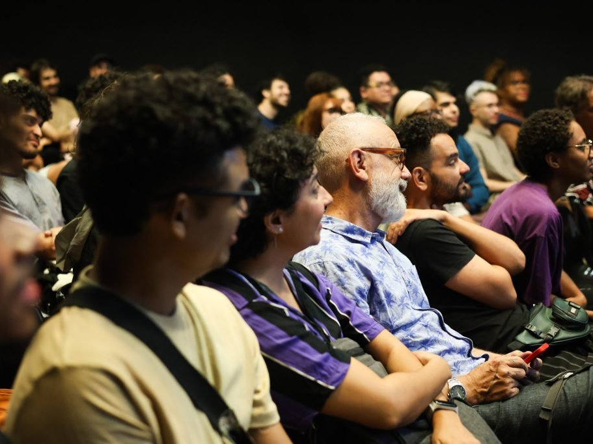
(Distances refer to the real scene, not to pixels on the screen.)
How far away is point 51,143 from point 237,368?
4409 millimetres

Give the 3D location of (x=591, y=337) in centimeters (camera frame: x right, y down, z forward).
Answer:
(118, 46, 265)

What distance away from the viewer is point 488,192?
4.83 metres

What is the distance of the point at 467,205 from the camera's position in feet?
14.8

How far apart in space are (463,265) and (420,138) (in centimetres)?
68

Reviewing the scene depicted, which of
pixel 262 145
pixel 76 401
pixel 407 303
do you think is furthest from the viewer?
pixel 407 303

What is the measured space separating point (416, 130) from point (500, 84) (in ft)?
13.8

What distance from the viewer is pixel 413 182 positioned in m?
2.77

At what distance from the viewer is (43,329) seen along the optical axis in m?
1.00

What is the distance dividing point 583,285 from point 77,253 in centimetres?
266

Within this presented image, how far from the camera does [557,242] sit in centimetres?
292

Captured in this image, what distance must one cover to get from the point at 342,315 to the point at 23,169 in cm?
181

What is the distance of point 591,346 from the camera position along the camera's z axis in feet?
8.54

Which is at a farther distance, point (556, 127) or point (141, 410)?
point (556, 127)

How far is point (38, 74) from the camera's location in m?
6.31

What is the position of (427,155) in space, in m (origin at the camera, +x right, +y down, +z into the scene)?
(0.55, -0.28, 2.80)

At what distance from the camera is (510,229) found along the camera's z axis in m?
2.96

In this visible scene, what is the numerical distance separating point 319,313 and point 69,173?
72.0 inches

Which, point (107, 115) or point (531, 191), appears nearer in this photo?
point (107, 115)

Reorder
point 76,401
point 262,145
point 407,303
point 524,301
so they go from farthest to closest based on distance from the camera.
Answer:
point 524,301, point 407,303, point 262,145, point 76,401

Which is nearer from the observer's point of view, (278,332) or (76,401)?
(76,401)

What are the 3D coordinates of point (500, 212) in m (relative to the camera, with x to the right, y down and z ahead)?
(0.93, -0.04, 3.03)

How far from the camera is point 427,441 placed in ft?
5.29
